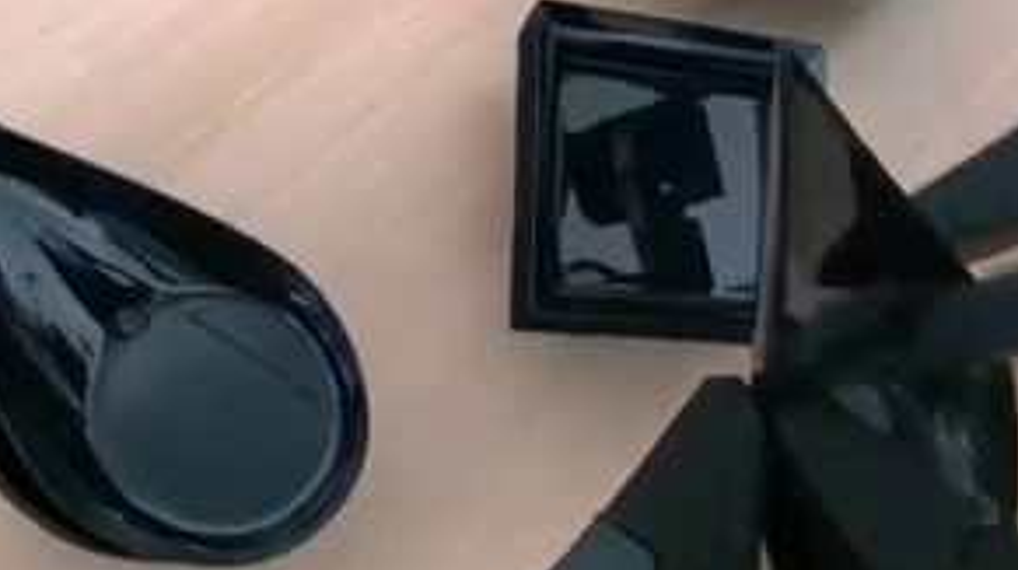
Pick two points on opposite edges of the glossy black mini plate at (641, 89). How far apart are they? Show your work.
Physical size ≈ 6.4 cm
Opposite edges: (622, 332), (675, 22)
Apparent size = √((675 − 622)² + (332 − 22)²) = 314 px
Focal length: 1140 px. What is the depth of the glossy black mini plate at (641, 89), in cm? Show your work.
Distance from the camera = focal length × physical size / apparent size = 1140 × 6.4 / 314 = 23.2 cm
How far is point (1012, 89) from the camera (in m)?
0.294
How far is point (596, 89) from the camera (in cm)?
22.6
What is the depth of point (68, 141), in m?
0.205
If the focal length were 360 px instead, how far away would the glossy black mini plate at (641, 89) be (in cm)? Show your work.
Distance from the camera = focal length × physical size / apparent size = 360 × 6.4 / 314 = 7.3 cm
